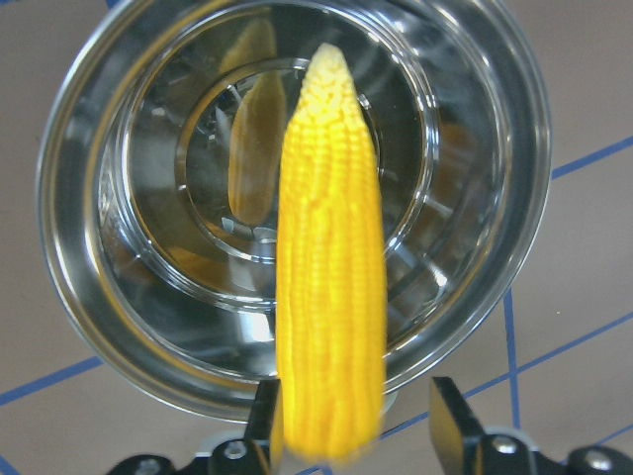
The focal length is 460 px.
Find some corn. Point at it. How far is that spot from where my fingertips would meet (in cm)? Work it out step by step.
Where the fingertips would meet: pixel (354, 403), depth ≈ 16.0 cm
Corn: pixel (330, 261), depth ≈ 21.4 cm
Forward = object depth − fingertip depth = 21.4 − 16.0 = 5.4 cm
Right of the fingertips ≈ -0.7 cm
Down from the fingertips ≈ -4.7 cm
Total distance = √(forward² + right² + down²) = √(5.4² + (-0.7)² + (-4.7)²) = 7.2 cm
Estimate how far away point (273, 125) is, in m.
0.288
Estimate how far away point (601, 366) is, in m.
0.565
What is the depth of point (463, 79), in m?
0.226
